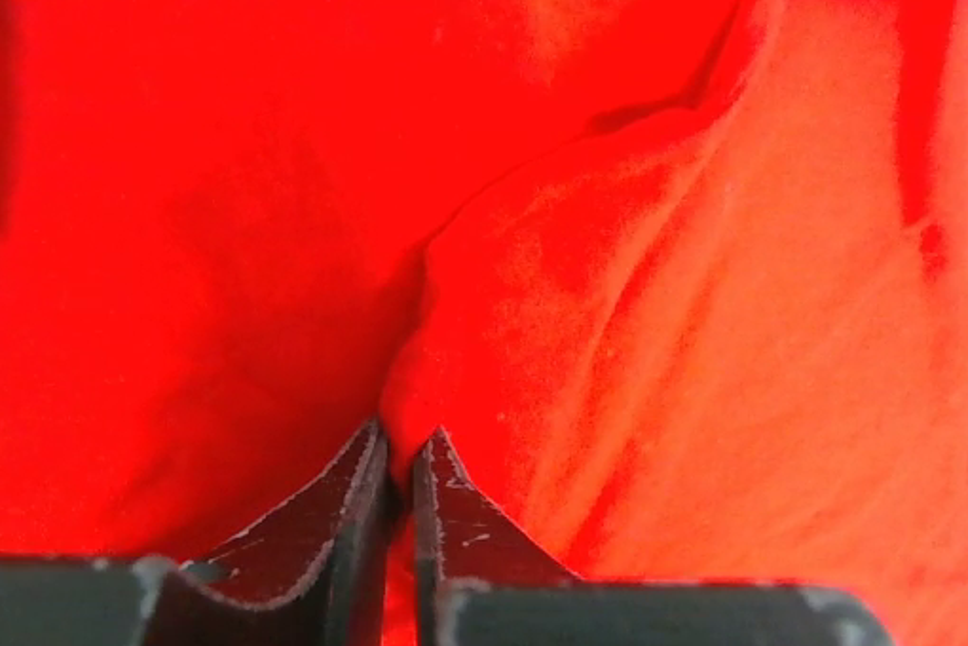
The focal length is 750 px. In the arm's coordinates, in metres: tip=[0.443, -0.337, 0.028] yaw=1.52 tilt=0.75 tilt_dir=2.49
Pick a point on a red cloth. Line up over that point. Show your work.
Red cloth: pixel (646, 190)
Going straight down, the gripper lands at: (390, 425)
Offset right in the image: about 0.058 m
Offset up in the image: about 0.047 m
Image right, in the arm's axes = (cos(yaw), sin(yaw)) = (cos(1.52), sin(1.52)) = (0.051, 0.999)
Image up, in the arm's axes = (-sin(yaw), cos(yaw)) = (-0.999, 0.051)
Move = offset right * image right + offset up * image up = 0.058 * (0.051, 0.999) + 0.047 * (-0.999, 0.051) = (-0.044, 0.060) m
New position = tip + move = (0.443, -0.337) + (-0.044, 0.060) = (0.399, -0.277) m
Distance to move = sqrt((-0.044)^2 + 0.060^2) = 0.074 m
Lined up to begin with (within 0.02 m)? 0.074 >= 0.02, so no
